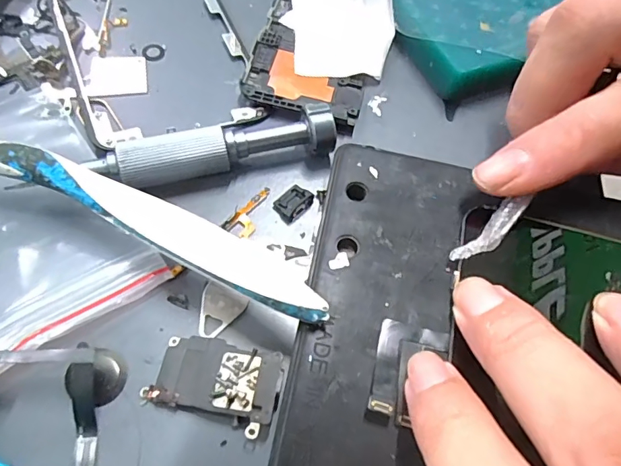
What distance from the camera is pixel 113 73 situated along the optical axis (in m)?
0.19

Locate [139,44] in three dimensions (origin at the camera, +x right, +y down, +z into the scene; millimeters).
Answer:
(-70, -78, 194)

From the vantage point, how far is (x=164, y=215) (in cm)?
13.6

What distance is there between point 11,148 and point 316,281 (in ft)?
0.33

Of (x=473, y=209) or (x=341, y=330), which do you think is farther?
(x=473, y=209)

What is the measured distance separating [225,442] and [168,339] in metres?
0.03

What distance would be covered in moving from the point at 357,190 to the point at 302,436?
75 mm

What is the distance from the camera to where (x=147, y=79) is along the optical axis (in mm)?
187

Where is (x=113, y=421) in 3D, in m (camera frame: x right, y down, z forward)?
(-0.053, 0.051, 0.128)

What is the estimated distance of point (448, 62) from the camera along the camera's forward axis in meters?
0.18

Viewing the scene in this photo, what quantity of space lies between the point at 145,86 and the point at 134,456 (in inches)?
5.18

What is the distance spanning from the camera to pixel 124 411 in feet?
0.42

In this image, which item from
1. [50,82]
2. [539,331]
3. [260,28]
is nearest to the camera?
[539,331]

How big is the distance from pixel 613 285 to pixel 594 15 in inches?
3.09

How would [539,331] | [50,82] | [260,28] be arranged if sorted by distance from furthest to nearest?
[260,28] → [50,82] → [539,331]

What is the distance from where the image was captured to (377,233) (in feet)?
0.48

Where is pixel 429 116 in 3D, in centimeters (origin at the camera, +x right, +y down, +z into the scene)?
(4.8, -4.8, 19.3)

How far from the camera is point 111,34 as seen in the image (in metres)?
0.20

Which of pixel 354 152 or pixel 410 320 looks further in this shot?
pixel 354 152

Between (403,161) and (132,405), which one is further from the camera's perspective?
(403,161)

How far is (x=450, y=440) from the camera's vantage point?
92 millimetres

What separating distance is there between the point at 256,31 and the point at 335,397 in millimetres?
155

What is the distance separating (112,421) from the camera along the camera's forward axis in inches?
5.03
